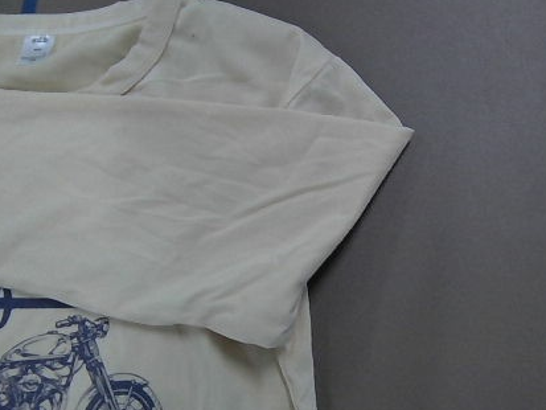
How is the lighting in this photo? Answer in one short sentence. The lighting is fairly dim and soft.
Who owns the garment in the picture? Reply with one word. Unknown
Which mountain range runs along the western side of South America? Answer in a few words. The Andes
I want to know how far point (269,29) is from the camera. 40.6 centimeters
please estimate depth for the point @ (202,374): 35.3 centimeters
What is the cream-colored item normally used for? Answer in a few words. Wearing on the upper body
